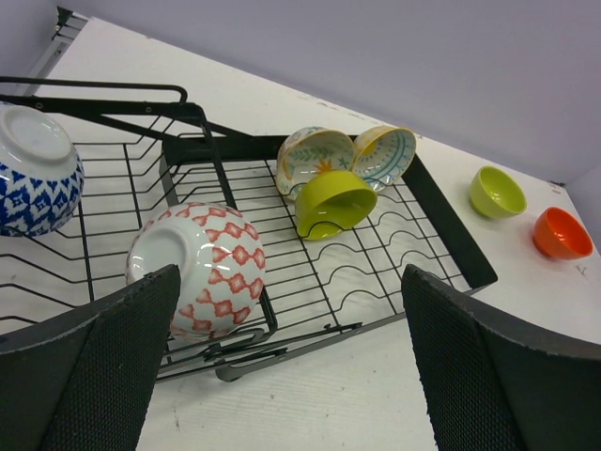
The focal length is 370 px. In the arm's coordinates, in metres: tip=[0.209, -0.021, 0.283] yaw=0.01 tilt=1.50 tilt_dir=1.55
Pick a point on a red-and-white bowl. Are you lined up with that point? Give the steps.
Red-and-white bowl: pixel (202, 262)
Spot straight below the gripper: (191, 415)
Offset right in the image ≈ -0.028 m (measured in the arm's xy plane; from this camera angle, the point appears right of the landing spot)
Offset up in the image ≈ 0.062 m
Image right, in the arm's axes = (cos(yaw), sin(yaw)) = (cos(0.01), sin(0.01)) = (1.000, 0.010)
Image up, in the arm's axes = (-sin(yaw), cos(yaw)) = (-0.010, 1.000)
Move = offset right · image right + offset up · image up = -0.028 · (1.000, 0.010) + 0.062 · (-0.010, 1.000) = (-0.029, 0.062) m
New position = tip + move = (0.209, -0.021) + (-0.029, 0.062) = (0.180, 0.041) m
Length of the move = √((-0.029)² + 0.062²) = 0.068 m
Lined up (within 0.02 m)? 0.068 ≥ 0.02, so no
